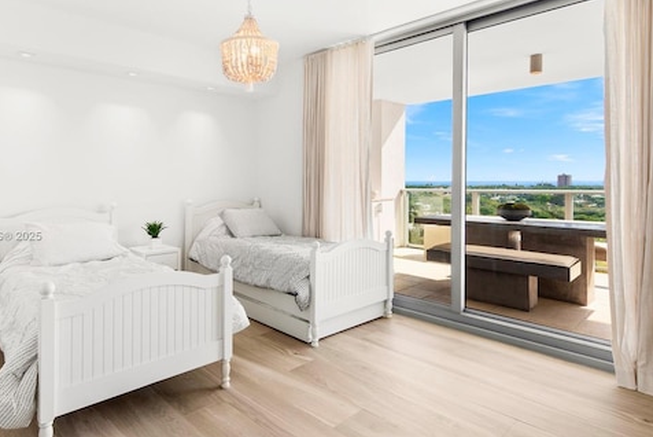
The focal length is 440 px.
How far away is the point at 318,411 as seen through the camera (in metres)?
2.33

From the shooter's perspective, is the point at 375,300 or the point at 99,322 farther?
the point at 375,300

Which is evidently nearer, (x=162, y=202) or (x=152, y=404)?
(x=152, y=404)

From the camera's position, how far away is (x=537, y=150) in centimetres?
341

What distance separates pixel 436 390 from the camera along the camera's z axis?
2589 millimetres

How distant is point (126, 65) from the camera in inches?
147

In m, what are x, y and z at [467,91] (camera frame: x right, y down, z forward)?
(1.14, -1.03, 3.71)

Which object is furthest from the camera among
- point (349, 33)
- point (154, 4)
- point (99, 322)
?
point (349, 33)

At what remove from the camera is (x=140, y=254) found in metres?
3.78

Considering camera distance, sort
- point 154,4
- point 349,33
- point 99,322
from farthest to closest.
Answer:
point 349,33, point 154,4, point 99,322

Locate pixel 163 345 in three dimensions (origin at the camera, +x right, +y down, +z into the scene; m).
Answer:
(-0.87, 0.68, 2.29)

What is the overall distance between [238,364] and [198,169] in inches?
96.8

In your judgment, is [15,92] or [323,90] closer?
[15,92]

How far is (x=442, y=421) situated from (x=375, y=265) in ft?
5.52

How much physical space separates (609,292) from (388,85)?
101 inches

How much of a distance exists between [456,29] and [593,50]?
3.31 feet

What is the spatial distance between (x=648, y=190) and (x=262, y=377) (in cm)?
251

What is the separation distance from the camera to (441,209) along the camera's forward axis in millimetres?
3932

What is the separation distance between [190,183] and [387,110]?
216cm

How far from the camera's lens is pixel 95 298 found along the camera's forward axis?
202 centimetres

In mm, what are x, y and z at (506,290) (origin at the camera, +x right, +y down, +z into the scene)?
(1470, 595, 3669)

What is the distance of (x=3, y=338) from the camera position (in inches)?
88.6

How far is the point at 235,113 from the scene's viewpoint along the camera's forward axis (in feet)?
16.5
